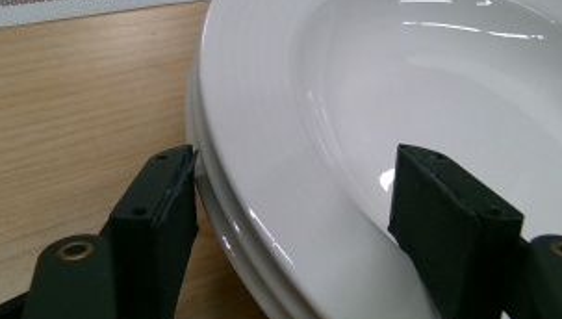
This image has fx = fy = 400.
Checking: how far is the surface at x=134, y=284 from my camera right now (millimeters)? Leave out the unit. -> 68
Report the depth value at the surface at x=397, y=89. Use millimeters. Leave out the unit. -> 164
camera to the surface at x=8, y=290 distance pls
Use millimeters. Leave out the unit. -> 109
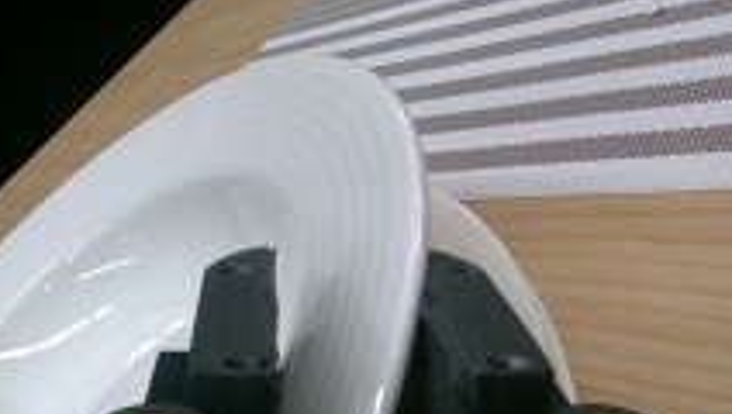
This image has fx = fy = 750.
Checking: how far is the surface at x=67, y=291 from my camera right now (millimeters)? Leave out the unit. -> 219
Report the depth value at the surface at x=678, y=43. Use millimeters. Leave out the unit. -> 253
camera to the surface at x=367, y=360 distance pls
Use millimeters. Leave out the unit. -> 87
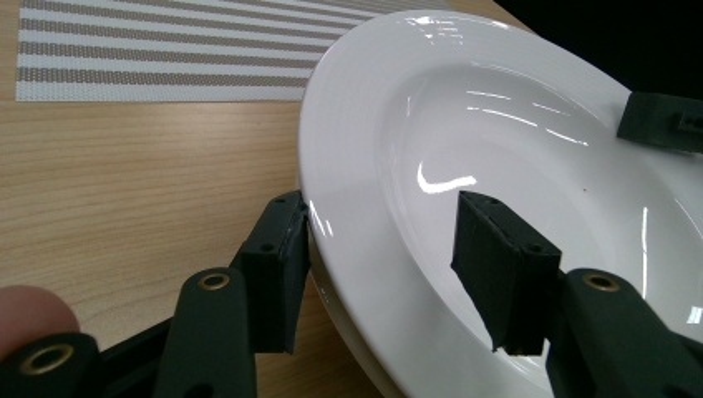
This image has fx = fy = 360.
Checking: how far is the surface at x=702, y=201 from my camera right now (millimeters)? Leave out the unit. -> 172
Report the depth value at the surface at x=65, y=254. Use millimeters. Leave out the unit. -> 122
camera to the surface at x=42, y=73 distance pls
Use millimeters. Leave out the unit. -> 169
